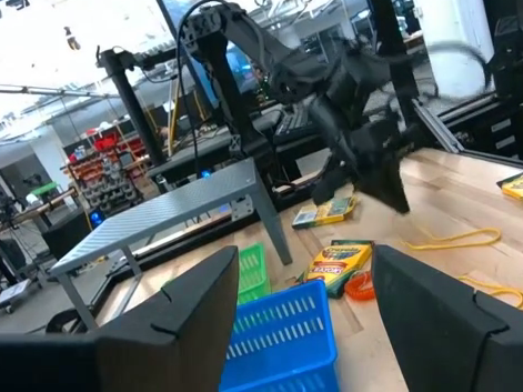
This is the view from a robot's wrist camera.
### Please tell me the depth of the green basket at column 251, row 269 as seen from the camera. In m, please. Digits only.
0.502

### The gripper needs to line up with the blue basket at column 280, row 358; what side-to-side move does that take? In m, please. Digits only. Count right as positive.
-0.006

### how much further does the gripper need to advance to be level with the blue basket at column 280, row 358
In m, please. Digits only.
0.181

### Horizontal and vertical move so the jaws point at the green basket at column 251, row 269? In m, please. Digits only. Use signs: + is right and up.
(-0.044, -0.212)

### In the image seen by the wrist camera, must the arm shift upward or downward to aim at the blue basket at column 280, row 358?
down

